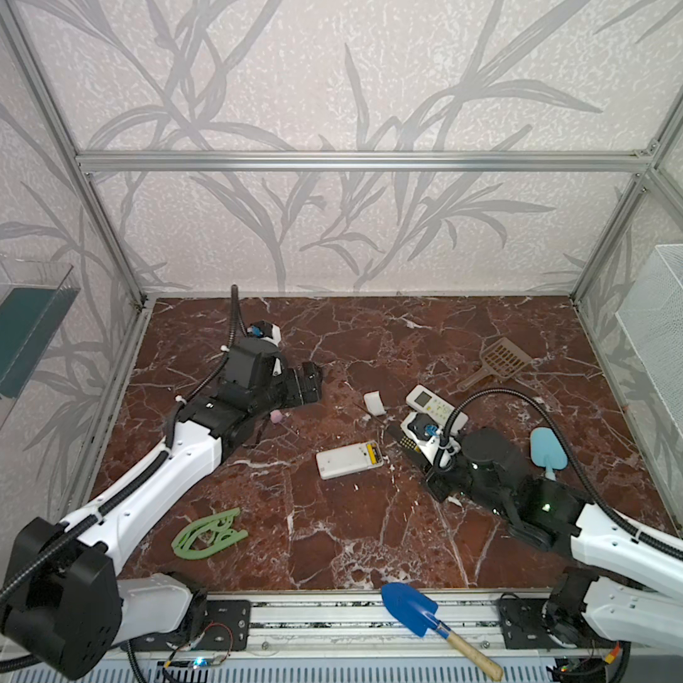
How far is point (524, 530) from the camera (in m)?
0.574
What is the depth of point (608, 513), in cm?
54.3
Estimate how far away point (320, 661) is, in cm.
73.4
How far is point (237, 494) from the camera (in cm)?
90.5
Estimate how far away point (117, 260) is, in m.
1.146
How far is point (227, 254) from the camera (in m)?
1.193
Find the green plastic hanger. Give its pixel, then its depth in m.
(208, 535), 0.853 m
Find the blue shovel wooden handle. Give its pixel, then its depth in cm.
(413, 610), 76.8 cm
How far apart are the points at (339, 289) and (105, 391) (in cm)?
64.4
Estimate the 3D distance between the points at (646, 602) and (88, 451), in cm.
103.0
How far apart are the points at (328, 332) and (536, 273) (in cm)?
58.6
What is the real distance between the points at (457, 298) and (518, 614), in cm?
74.8
